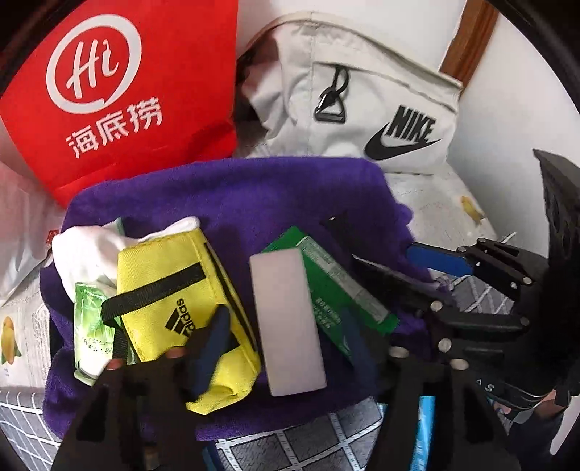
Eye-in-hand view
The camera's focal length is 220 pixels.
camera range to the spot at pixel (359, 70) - 6.2 in.
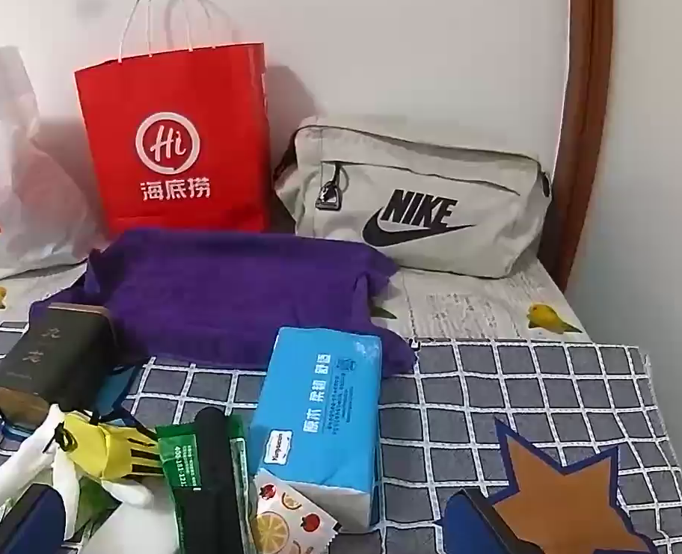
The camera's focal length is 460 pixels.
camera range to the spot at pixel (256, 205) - 23.7 in.
